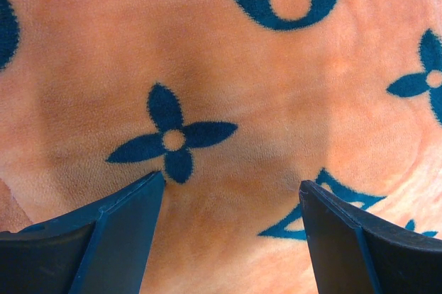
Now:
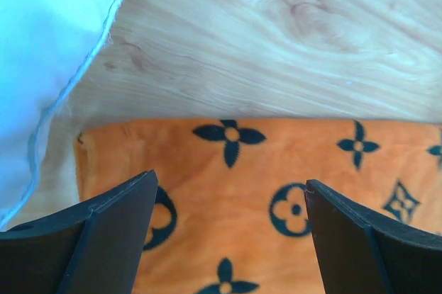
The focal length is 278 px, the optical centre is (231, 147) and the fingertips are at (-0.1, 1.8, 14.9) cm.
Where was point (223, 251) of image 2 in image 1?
[148, 72]
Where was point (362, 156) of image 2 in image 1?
out of view
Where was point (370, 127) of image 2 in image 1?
out of view
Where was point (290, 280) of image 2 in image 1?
[297, 109]
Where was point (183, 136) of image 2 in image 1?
out of view
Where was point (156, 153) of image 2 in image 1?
out of view
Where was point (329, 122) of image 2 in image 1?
out of view
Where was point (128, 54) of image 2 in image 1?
out of view
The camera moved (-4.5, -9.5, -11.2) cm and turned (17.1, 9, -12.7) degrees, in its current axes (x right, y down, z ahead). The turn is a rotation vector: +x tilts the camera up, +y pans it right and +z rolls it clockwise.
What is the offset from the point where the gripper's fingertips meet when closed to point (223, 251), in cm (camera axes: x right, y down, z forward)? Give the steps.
Same point in image 1: (148, 72)
Lens distortion: small
Corrected for the turn = (148, 72) rotated by (-17.1, -9, 12.7) degrees = (113, 133)
Parallax in y = 133 − 251 = -118 px
Pixels from centre = 133 − 147 = -14 px
Depth = (focal length × move down − pixels from centre × move ahead) ÷ parallax = (278 × (-9.5) − (-14) × (-11.2)) ÷ (-118) = (-2641 − 156.8) ÷ (-118) = -2797.8 ÷ (-118) = 23.7 cm
Right of the camera = (x − centre x) × depth ÷ focal length = (223 − 231) × 23.7 ÷ 278 = -0.7 cm
Down from the camera = (y − centre y) × depth ÷ focal length = (251 − 147) × 23.7 ÷ 278 = 8.9 cm
Offset = (right, down, depth) − fingertips = (-0.7, 8.9, 23.7) − (-0.1, 1.8, 14.9) = (-0.6, 7.1, 8.8) cm
Between the fingers? no
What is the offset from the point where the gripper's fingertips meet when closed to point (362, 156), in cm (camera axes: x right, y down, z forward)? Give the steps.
Same point in image 1: out of view, so can't triangulate
Depth ≈ 29.5 cm
Right of the camera ≈ 14.1 cm
Down from the camera ≈ 0.9 cm
Offset = (right, down, depth) − fingertips = (14.1, 0.9, 29.5) − (-0.1, 1.8, 14.9) = (14.2, -0.9, 14.6) cm
Between the fingers? no
